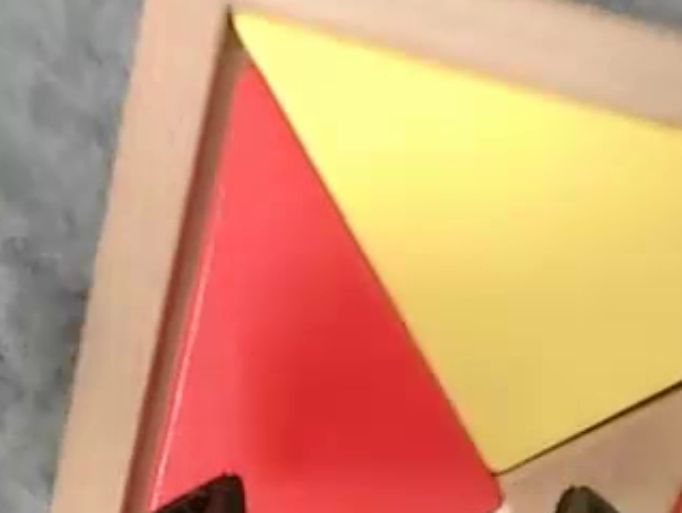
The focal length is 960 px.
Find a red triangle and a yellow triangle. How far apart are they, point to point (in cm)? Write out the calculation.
Red triangle: at (305, 393), depth ≈ 14.1 cm
Yellow triangle: at (571, 254), depth ≈ 13.1 cm
Offset across the image ≈ 4.1 cm
Depth offset = 14.1 − 13.1 = 1.0 cm
Distance = √(offset across the image² + depth offset²) = √(4.1² + 1.0²) = 4.2 cm
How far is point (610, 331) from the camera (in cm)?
13.3
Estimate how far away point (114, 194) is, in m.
0.13
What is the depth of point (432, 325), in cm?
13.5
